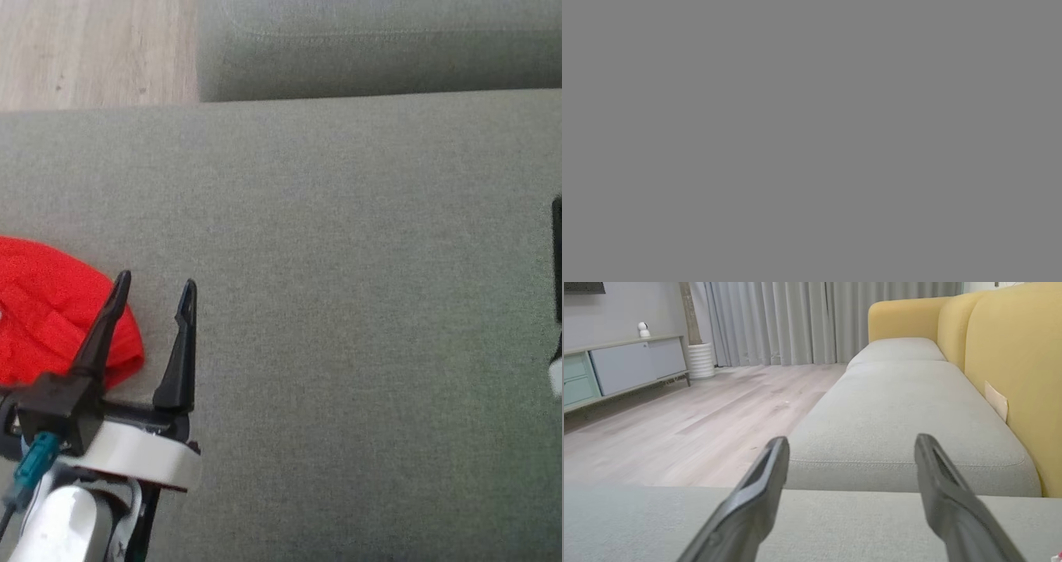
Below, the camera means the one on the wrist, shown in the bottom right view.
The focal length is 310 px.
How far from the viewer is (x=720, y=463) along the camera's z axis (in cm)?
146.0

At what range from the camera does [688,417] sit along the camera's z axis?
2193 mm

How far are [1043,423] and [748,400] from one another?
2141 millimetres

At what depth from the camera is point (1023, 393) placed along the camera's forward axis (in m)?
0.687

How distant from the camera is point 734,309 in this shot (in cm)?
394.3

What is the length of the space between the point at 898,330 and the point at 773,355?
1.808 m

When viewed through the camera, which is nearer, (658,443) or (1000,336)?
(1000,336)

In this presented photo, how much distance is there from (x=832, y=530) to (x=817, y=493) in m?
0.124

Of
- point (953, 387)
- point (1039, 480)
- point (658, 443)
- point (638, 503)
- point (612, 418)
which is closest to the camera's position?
point (638, 503)

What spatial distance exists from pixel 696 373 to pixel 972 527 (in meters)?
3.644

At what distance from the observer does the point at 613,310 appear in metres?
2.803

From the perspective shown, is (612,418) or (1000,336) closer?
(1000,336)

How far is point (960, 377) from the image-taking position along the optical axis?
3.764 feet

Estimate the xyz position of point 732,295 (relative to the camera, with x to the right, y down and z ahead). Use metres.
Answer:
(-0.961, -1.532, 3.892)

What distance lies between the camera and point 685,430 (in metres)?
1.940

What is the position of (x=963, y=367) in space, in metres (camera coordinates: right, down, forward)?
(0.747, -0.271, 1.487)

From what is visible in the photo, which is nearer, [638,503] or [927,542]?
[927,542]

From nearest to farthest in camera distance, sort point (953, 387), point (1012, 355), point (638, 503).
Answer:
point (638, 503) < point (1012, 355) < point (953, 387)

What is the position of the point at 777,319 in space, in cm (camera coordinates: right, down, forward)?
(-42.5, -124.5, 383.8)

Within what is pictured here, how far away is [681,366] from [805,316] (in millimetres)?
1516

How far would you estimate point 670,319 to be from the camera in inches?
135.42

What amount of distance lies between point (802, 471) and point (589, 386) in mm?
2152

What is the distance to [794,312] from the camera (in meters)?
3.754
